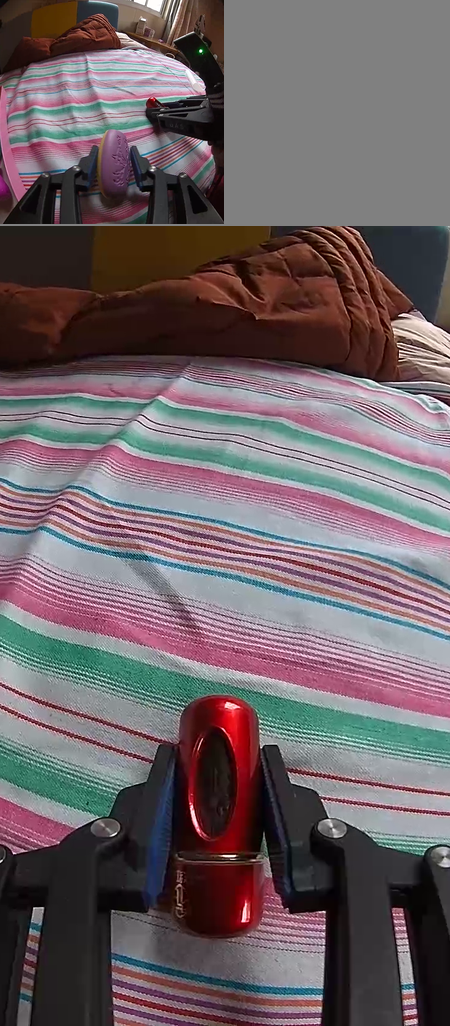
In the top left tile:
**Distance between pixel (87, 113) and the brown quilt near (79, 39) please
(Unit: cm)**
Roughly 31.3cm.

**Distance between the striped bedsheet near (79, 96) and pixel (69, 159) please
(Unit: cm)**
Roughly 11.7cm.

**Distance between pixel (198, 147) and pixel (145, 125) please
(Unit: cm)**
Roughly 12.6cm.

